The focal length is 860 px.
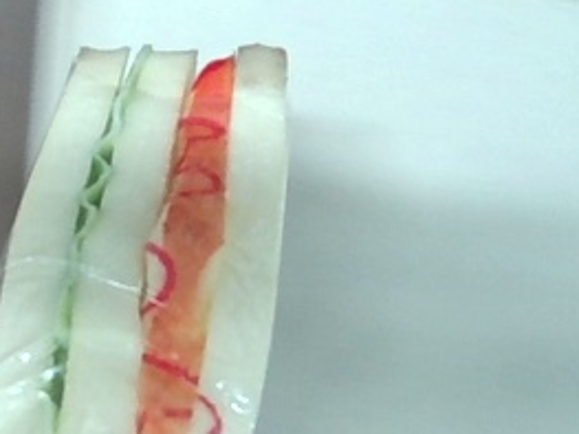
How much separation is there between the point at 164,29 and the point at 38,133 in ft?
0.185

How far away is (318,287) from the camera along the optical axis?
311mm

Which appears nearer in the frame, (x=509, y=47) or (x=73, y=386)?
(x=73, y=386)

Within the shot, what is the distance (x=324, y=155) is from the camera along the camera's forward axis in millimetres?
301

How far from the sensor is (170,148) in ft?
0.545

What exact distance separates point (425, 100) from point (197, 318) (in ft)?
0.571

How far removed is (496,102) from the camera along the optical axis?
0.300 meters

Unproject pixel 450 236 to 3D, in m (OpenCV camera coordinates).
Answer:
(0.055, 0.007, 0.310)

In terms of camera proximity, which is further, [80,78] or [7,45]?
[7,45]

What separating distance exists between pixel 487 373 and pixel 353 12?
138mm

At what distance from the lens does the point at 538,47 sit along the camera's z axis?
297 millimetres

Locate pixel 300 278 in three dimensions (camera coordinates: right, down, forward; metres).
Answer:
(0.003, 0.022, 0.310)

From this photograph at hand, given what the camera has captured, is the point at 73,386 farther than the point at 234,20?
No

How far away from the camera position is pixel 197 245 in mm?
153

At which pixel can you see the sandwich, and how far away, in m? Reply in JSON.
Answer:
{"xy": [137, 338], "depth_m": 0.144}

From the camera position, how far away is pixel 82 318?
0.482 feet

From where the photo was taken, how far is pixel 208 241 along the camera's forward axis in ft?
0.503
